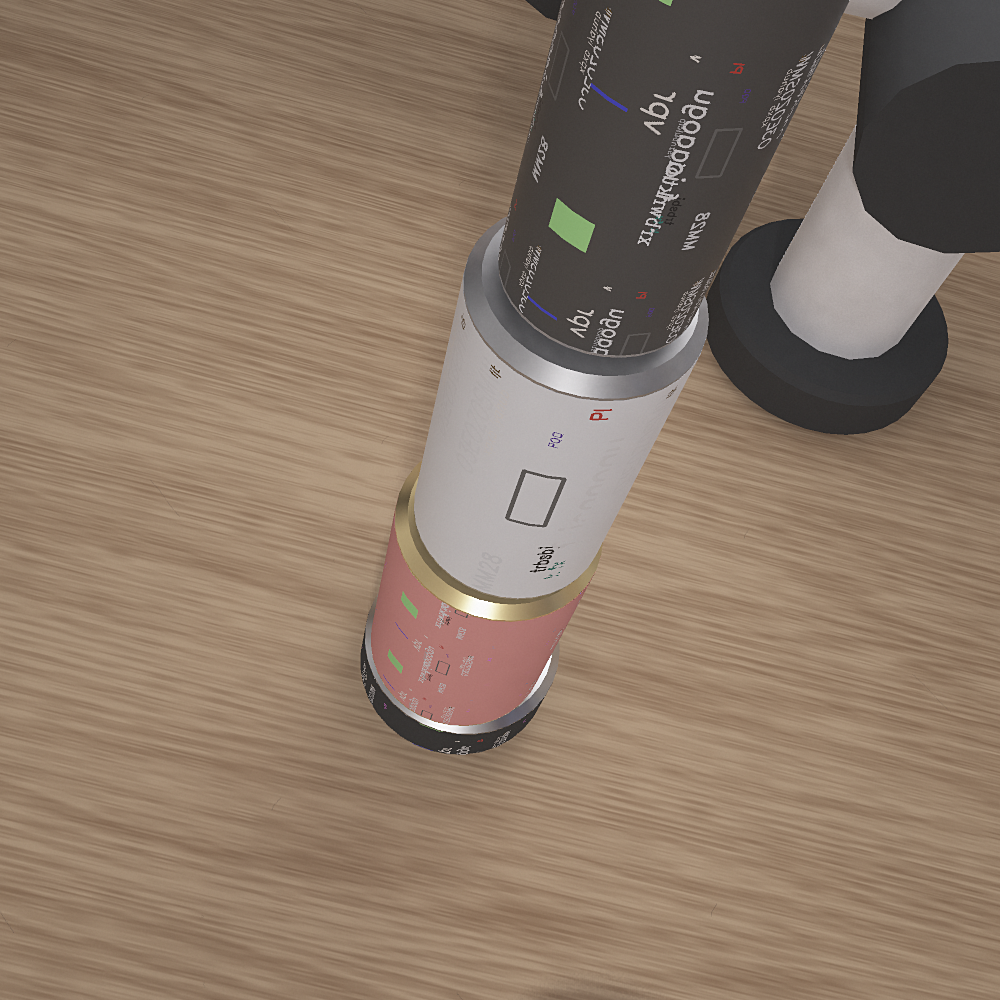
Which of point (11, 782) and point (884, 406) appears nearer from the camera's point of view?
point (11, 782)

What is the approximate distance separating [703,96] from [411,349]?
0.410 meters

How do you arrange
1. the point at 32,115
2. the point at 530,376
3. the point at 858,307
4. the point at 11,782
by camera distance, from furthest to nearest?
the point at 32,115 → the point at 858,307 → the point at 11,782 → the point at 530,376

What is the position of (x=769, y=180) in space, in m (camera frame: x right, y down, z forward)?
(0.170, -0.202, 0.739)

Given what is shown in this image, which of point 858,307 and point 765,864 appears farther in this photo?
point 858,307

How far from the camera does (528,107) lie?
73.5 centimetres

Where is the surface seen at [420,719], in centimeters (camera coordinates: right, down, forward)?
(-3.3, 9.1, 48.3)

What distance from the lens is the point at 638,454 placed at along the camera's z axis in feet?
1.075

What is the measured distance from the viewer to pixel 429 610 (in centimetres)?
40.2

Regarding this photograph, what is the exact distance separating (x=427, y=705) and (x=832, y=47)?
1.957 ft

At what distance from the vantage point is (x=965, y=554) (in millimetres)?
616

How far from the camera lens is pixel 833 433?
63.7cm

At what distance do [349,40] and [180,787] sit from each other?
0.482 m

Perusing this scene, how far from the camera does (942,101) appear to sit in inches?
18.46

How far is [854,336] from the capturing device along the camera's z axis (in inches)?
24.02

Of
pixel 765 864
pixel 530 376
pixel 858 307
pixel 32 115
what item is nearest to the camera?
pixel 530 376

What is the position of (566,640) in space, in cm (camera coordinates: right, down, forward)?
(3.1, 6.6, 54.9)

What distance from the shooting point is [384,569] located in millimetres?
438

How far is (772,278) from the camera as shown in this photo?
64.4cm

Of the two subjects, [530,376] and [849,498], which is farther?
[849,498]

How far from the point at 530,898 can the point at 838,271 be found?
0.334 metres

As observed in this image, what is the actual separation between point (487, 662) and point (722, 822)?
0.163 meters

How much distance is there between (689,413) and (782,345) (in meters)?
0.060
